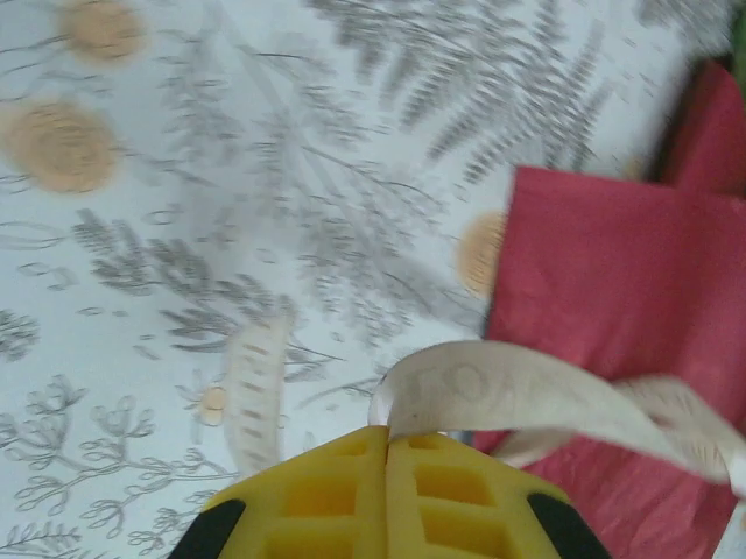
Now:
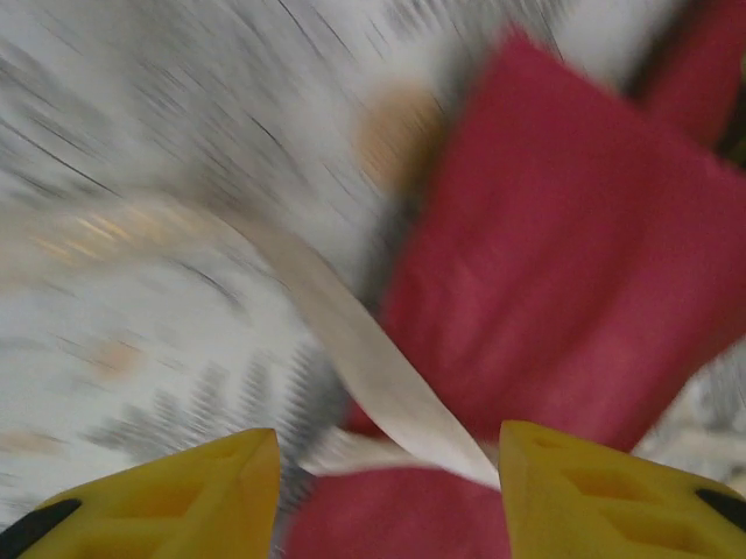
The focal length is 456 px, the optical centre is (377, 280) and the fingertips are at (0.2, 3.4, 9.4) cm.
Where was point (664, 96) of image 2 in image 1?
[689, 166]
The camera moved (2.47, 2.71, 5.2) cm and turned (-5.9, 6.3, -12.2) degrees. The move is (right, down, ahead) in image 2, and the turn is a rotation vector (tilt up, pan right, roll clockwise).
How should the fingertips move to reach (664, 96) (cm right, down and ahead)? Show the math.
In image 1: (689, 166)
Lens distortion: small
With the camera's turn undone = (689, 166) rotated by (5.9, -6.3, 12.2) degrees = (647, 186)
Disparity in y = 186 - 96 = 90 px
Pixels from centre = 186 - 280 = -94 px
Depth = (focal length * move down - pixels from centre * move ahead) / disparity = (456 * 2.71 - (-94) * 5.2) / 90 = (1235.76 - (-488.8)) / 90 = 1724.56 / 90 = 19.2 cm
Right of the camera ≈ 12.3 cm
Down from the camera ≈ -7.9 cm
From the fingertips = (right, down, depth) - fingertips = (12.3, -7.9, 19.2) - (0.2, 3.4, 9.4) = (12.1, -11.3, 9.8) cm
Between the fingers? no
